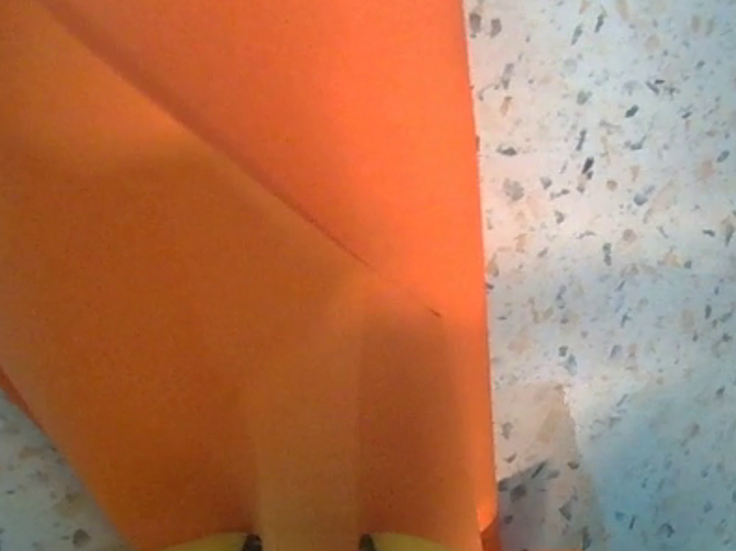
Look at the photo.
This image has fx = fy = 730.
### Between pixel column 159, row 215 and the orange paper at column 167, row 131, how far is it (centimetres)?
Approximately 0.8 cm.

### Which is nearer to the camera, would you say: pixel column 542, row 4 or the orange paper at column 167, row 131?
The orange paper at column 167, row 131.

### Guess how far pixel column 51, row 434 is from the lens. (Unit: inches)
Approximately 2.9 in.

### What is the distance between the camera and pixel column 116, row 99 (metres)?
Approximately 0.069 m.

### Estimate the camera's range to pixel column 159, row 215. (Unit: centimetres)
Approximately 7.3 cm.

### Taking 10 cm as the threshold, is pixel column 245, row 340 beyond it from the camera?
No.

